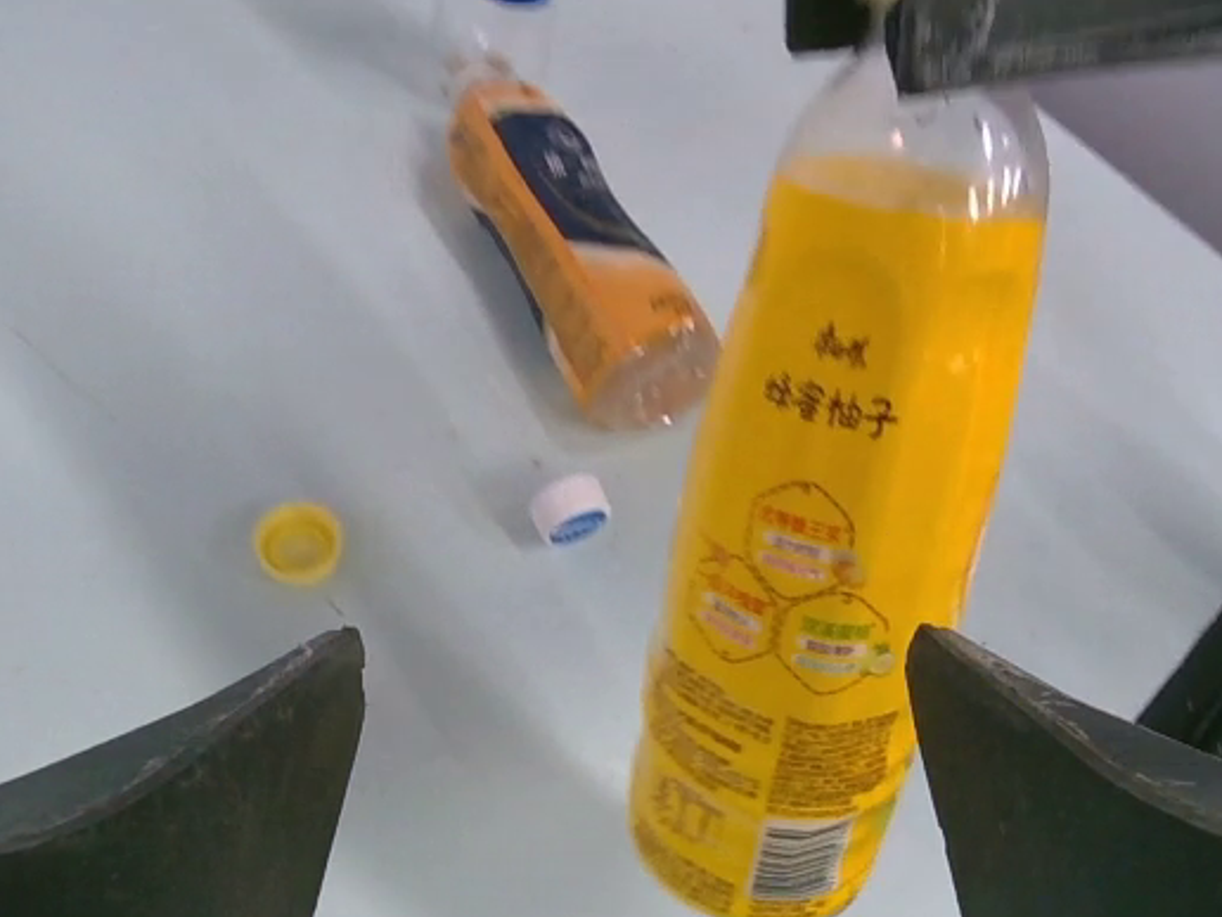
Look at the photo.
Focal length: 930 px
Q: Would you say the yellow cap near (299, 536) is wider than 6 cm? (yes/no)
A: no
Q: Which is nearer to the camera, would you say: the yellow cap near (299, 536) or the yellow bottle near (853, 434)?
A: the yellow bottle
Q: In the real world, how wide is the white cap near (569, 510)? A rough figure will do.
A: 3 cm
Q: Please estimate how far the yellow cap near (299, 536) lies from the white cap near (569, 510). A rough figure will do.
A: 10 cm
